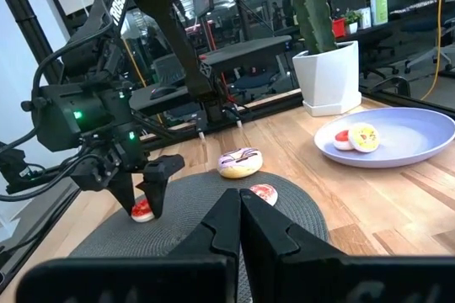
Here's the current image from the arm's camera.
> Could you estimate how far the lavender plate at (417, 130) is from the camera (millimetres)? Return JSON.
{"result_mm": 437}
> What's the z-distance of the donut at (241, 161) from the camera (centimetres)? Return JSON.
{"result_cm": 47.2}
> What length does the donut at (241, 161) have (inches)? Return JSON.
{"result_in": 3.1}
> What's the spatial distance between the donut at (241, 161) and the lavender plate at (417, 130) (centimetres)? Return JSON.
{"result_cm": 28.6}
